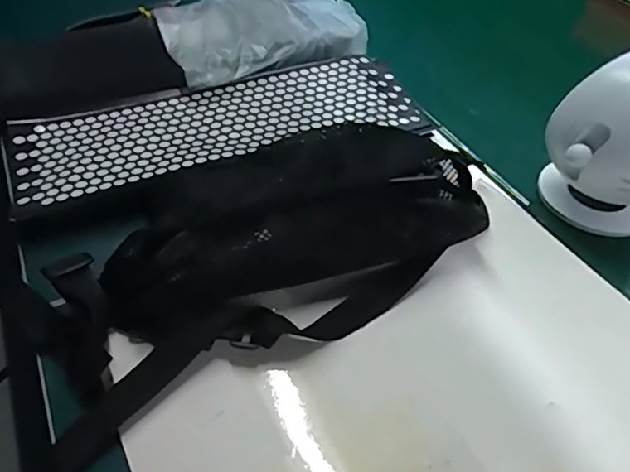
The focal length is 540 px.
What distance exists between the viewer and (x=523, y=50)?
58.34 inches

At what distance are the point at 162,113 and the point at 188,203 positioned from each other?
0.156 meters

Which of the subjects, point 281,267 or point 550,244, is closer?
point 281,267

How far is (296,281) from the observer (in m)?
0.385

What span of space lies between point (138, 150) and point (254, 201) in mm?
161

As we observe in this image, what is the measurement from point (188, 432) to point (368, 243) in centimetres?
17.5

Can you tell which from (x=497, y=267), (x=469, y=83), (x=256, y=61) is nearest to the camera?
(x=497, y=267)

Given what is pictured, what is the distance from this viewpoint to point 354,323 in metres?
0.373

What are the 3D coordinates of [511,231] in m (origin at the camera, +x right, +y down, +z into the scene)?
(0.154, -0.004, 0.439)

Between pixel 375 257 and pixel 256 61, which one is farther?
pixel 256 61

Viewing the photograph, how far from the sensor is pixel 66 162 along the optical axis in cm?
45.2

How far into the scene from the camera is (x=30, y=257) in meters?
0.396

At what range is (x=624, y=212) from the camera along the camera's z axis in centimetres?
46.5

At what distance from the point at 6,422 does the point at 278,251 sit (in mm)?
229

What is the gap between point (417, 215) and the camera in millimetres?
397

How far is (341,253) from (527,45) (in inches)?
51.32

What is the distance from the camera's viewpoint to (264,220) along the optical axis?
366mm

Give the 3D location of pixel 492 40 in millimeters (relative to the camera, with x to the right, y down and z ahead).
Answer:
(464, -517, 1460)

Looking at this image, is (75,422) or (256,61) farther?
(256,61)

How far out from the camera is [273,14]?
0.577 metres

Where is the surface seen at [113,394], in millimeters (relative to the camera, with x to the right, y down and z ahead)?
(-124, 97, 322)

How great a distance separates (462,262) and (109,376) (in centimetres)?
26.2

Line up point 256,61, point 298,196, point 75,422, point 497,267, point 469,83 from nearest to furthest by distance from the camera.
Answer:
1. point 75,422
2. point 298,196
3. point 497,267
4. point 256,61
5. point 469,83
